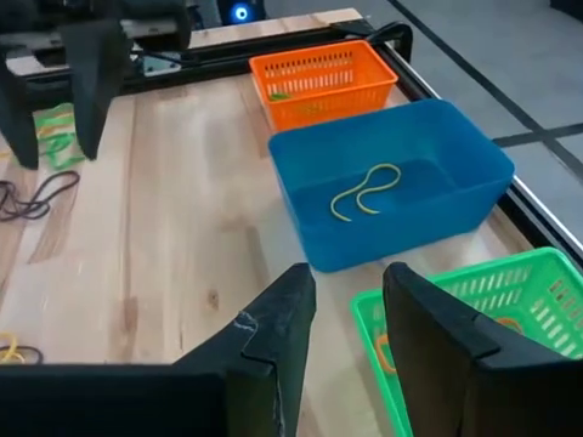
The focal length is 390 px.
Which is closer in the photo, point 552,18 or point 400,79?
point 400,79

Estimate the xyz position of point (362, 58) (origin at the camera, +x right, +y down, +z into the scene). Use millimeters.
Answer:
(93, -207, 506)

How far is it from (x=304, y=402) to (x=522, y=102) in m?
2.16

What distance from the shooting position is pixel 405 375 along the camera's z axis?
8.7 centimetres

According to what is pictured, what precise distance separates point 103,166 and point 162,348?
0.25 metres

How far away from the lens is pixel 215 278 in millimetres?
340

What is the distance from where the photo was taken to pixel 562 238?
0.31 meters

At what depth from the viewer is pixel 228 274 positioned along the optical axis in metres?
0.34

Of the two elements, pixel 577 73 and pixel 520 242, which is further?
pixel 577 73

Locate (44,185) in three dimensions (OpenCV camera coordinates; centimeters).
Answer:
(-26.6, -3.6, 44.2)

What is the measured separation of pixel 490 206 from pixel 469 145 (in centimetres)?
6.7

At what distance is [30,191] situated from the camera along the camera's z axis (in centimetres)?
43.7

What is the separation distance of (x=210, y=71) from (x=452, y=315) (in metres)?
0.57

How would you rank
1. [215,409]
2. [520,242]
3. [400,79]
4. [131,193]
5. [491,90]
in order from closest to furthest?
[215,409] → [520,242] → [131,193] → [400,79] → [491,90]

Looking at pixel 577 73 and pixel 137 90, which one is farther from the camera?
pixel 577 73

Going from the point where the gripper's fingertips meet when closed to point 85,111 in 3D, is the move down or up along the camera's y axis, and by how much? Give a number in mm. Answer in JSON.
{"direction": "up", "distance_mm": 82}

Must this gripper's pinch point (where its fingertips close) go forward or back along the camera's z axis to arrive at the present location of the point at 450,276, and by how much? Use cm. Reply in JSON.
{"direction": "forward", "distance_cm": 14.6}

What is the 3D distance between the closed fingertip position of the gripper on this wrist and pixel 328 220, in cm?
26.5

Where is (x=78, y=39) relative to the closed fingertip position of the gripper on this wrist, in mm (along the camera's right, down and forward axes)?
(-142, -122, 128)

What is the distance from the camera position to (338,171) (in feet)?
1.33

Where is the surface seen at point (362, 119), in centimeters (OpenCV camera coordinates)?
(6.8, -9.5, 37.4)

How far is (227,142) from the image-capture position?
1.538ft

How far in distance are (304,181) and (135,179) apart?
0.18 meters

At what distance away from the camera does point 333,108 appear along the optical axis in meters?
0.44

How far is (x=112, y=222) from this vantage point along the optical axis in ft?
1.29

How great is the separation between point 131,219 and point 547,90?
2303 mm

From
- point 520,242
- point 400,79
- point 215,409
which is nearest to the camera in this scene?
point 215,409
